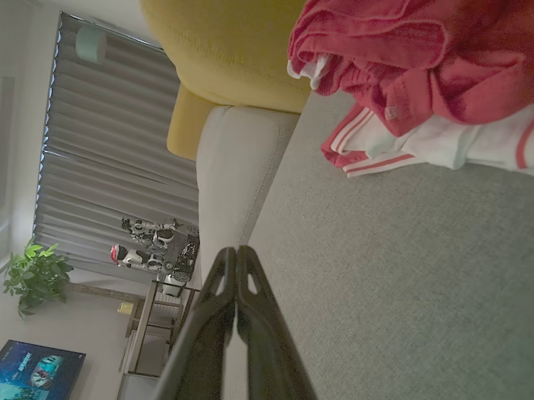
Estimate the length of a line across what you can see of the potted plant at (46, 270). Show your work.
Actual size ≈ 75.2 cm
Edges: (10, 294), (67, 257)
Size in the image = √((67 − 10)² + (294 − 257)²) = 68 px
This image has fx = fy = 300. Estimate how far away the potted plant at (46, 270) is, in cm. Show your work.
Distance from the camera = focal length × actual size ÷ size in the image = 300 × 75.2 ÷ 68 = 331.8 cm
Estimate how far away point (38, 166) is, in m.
3.65
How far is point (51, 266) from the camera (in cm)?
342.4
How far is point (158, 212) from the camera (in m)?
4.09
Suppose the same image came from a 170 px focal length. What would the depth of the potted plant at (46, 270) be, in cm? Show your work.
Distance from the camera = focal length × actual size ÷ size in the image = 170 × 75.2 ÷ 68 = 188.0 cm
